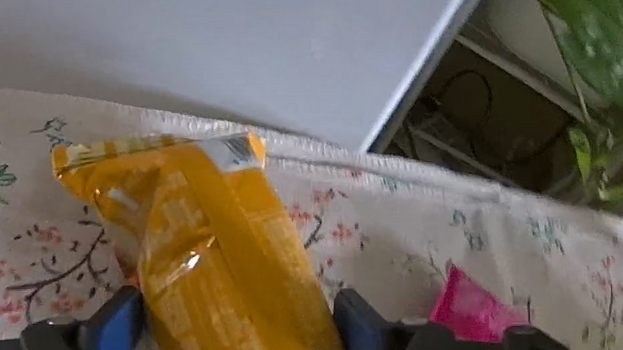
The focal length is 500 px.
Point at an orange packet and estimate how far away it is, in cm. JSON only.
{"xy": [240, 317], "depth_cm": 11.7}
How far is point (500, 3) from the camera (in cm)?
43.2
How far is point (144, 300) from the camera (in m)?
0.134
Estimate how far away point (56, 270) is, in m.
0.167
